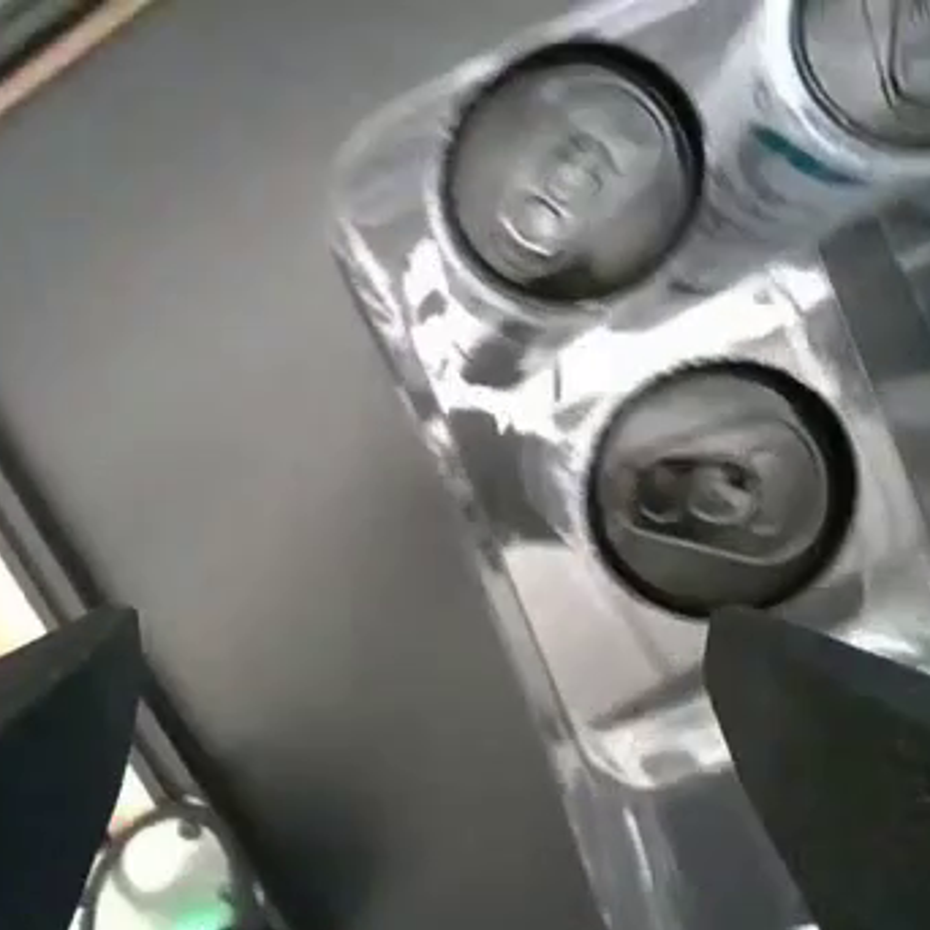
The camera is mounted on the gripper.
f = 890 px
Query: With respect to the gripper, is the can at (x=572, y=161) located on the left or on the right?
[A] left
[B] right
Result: B
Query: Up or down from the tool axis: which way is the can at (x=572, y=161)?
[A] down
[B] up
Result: B
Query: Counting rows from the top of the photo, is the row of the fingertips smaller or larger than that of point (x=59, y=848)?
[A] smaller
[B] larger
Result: A
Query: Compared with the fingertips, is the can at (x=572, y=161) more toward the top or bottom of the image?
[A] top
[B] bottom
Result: A
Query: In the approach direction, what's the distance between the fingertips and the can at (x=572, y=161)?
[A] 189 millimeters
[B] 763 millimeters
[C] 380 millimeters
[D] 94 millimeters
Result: D
